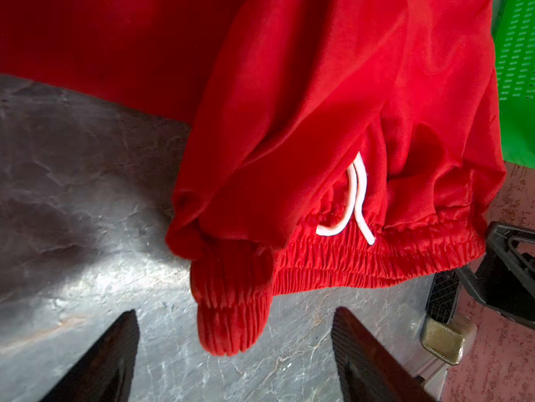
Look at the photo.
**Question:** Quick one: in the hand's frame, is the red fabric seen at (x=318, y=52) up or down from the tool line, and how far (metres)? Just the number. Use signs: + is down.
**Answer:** -0.081

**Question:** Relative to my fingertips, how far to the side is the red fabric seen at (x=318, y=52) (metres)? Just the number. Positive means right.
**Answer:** 0.029

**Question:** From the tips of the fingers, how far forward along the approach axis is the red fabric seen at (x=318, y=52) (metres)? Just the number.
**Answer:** 0.036

